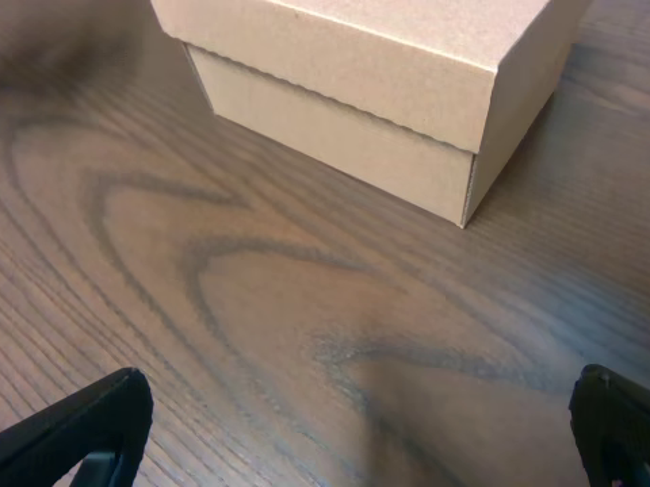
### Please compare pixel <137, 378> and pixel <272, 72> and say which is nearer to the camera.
pixel <137, 378>

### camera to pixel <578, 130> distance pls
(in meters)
0.256

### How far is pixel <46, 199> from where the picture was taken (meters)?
0.289

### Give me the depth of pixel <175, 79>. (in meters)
0.340

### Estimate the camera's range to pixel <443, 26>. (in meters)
0.160

